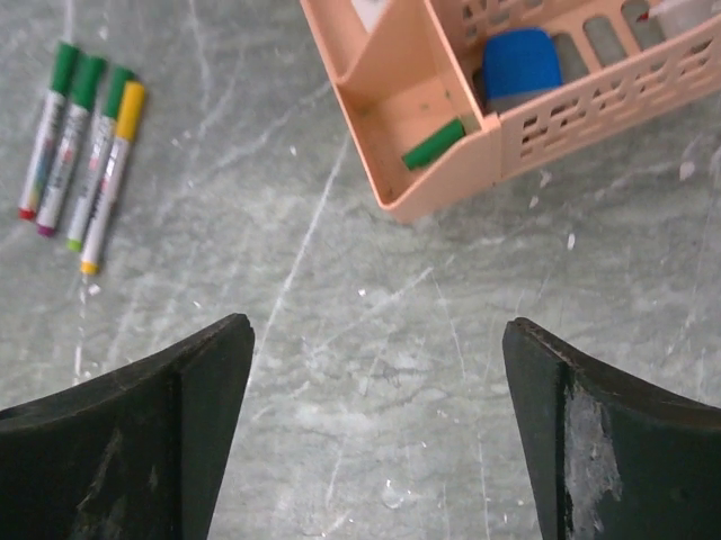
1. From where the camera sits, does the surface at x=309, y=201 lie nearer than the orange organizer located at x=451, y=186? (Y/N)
N
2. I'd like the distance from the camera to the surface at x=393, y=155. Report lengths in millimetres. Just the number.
311
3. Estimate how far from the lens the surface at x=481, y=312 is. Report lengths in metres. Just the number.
0.287
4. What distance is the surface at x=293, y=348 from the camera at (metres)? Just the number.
0.318
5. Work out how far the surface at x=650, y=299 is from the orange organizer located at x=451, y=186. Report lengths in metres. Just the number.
0.129
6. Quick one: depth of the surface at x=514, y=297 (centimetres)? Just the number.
28.3
